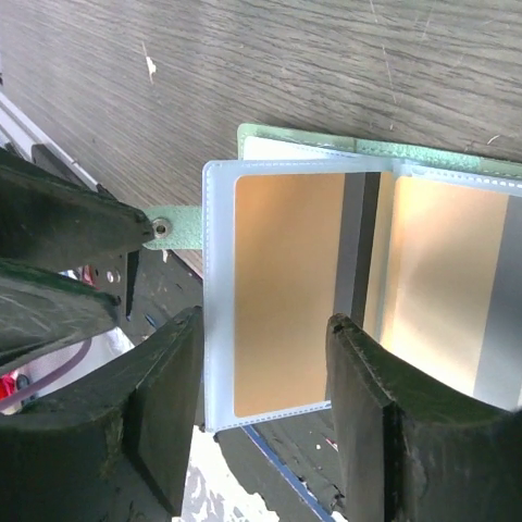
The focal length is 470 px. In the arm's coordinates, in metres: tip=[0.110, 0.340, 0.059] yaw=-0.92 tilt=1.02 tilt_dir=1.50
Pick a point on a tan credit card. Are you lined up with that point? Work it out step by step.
Tan credit card: at (484, 252)
Where the gripper would land, going straight down: (300, 311)
Gap right in the image ≈ 0.047 m
Gap up in the image ≈ 0.025 m
Image right, in the arm's axes = (cos(yaw), sin(yaw)) = (cos(-0.92), sin(-0.92)) = (0.606, -0.796)
Image up, in the arm's axes = (-sin(yaw), cos(yaw)) = (0.796, 0.606)
Move = gap right × image right + gap up × image up = 0.047 × (0.606, -0.796) + 0.025 × (0.796, 0.606) = (0.048, -0.022) m
New position = tip + move = (0.110, 0.340) + (0.048, -0.022) = (0.158, 0.318) m
Distance to move = √(0.048² + (-0.022)²) = 0.053 m
Lined up (within 0.02 m)? 0.053 ≥ 0.02, so no
